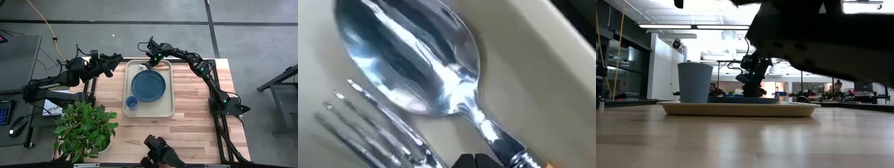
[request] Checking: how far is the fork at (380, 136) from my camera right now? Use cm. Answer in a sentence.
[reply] The fork at (380, 136) sits about 12.7 cm away.
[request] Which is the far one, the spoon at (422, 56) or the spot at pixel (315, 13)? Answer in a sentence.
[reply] The spot at pixel (315, 13) is farther.
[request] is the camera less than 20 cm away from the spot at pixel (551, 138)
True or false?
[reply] true
